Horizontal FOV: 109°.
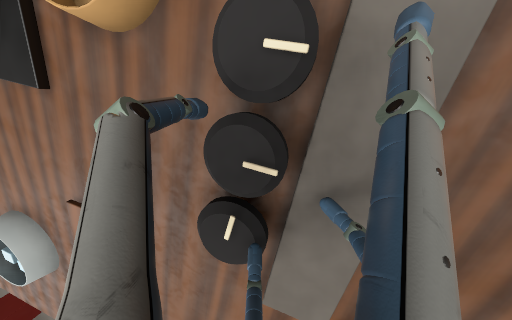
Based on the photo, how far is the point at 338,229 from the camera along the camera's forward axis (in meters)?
0.200

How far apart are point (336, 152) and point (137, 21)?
0.260m

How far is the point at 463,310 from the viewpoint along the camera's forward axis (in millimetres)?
210

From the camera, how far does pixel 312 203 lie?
19.9 cm

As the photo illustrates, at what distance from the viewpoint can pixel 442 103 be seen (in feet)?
0.474

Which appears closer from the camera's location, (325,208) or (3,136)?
(325,208)

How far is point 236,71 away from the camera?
0.503ft

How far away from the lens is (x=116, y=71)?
24.0 centimetres

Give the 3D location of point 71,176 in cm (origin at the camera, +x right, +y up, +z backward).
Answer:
(-33.4, -3.0, -33.2)

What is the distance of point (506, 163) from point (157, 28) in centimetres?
36.7

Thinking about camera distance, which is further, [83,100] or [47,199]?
[47,199]

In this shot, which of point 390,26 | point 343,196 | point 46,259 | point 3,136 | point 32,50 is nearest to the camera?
point 390,26

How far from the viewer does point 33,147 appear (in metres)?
0.337

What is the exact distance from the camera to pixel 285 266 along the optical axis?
23.5cm

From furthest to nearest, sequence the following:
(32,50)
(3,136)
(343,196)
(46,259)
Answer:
(46,259)
(3,136)
(32,50)
(343,196)

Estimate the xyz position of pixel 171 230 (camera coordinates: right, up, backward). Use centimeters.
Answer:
(-13.9, -11.6, -30.3)

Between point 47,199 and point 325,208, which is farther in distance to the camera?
point 47,199

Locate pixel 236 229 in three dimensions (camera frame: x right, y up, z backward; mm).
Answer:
(-22, -77, -204)

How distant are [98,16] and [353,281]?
0.423 meters

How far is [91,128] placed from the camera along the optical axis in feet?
0.928

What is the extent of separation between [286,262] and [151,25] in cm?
32.5

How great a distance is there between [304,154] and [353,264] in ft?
0.448

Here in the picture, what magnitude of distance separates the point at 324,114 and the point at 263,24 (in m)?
0.089
